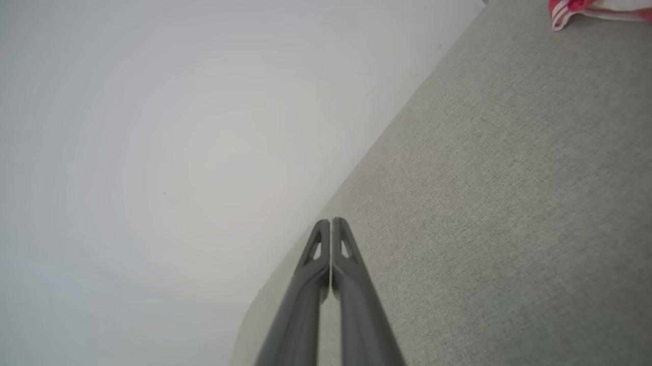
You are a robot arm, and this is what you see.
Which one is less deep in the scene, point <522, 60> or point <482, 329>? point <482, 329>
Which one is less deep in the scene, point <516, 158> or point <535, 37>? point <516, 158>
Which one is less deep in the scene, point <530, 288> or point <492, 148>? point <530, 288>
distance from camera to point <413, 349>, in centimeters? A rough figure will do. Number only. 19
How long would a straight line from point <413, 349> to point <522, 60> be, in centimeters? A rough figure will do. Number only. 26
